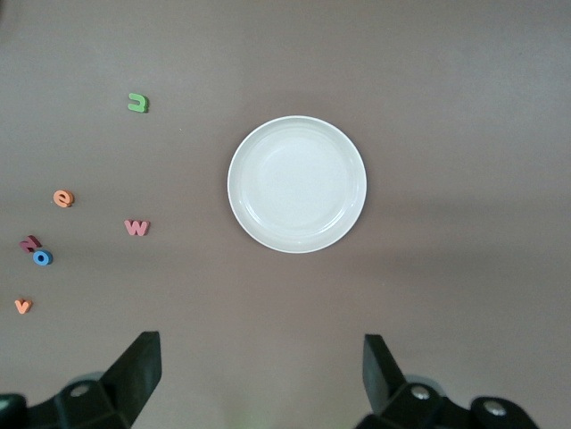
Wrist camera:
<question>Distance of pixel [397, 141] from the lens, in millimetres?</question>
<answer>about 495 mm</answer>
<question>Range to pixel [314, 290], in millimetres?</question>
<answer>about 558 mm</answer>
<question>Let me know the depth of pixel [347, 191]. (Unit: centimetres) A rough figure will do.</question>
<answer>about 51 cm</answer>
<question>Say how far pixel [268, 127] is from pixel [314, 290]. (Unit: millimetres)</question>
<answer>about 264 mm</answer>
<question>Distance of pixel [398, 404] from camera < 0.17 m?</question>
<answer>yes</answer>
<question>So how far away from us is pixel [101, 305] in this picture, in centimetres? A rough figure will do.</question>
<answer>about 58 cm</answer>
